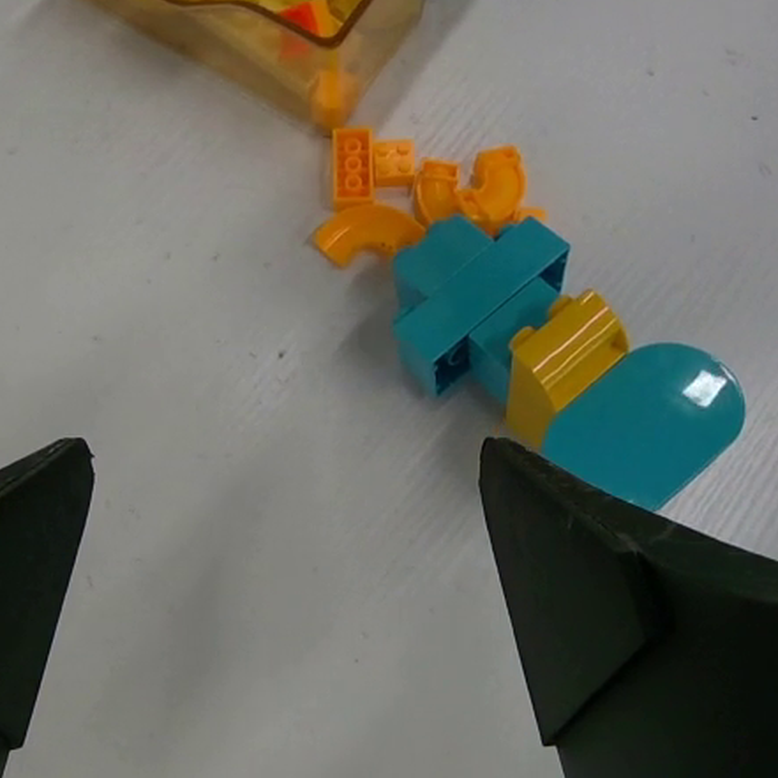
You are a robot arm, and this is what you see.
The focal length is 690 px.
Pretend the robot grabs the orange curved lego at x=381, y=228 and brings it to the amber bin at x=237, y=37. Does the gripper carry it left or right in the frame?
left
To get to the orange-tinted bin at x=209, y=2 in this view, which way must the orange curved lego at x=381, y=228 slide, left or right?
left
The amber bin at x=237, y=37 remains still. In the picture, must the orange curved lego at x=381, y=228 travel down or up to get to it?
up
